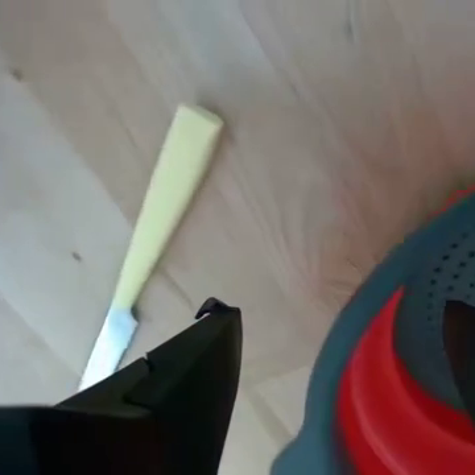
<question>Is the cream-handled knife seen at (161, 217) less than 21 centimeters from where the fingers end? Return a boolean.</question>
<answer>true</answer>
